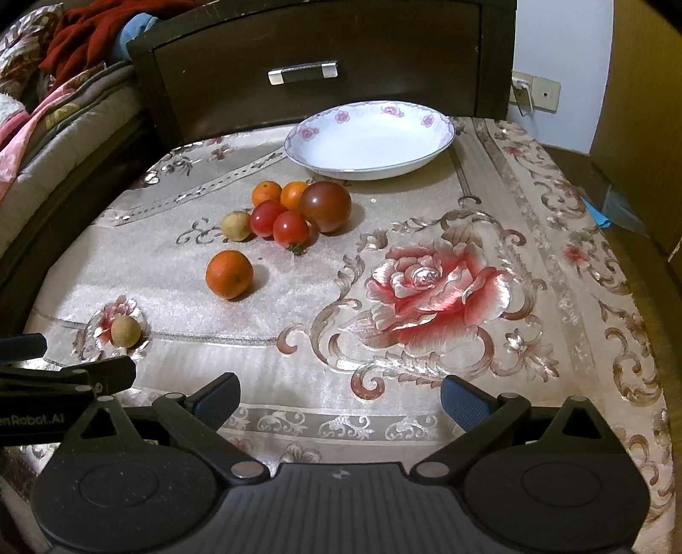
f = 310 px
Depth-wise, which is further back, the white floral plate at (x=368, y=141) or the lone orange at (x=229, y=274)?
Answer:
the white floral plate
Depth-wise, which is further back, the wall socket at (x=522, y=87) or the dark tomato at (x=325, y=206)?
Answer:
the wall socket
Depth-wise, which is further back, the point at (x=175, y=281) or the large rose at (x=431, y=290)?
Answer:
the point at (x=175, y=281)
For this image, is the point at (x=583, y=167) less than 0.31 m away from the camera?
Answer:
no
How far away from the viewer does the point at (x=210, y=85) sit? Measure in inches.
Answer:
13.8 in
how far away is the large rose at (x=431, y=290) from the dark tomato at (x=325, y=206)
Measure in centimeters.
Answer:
10.2 cm
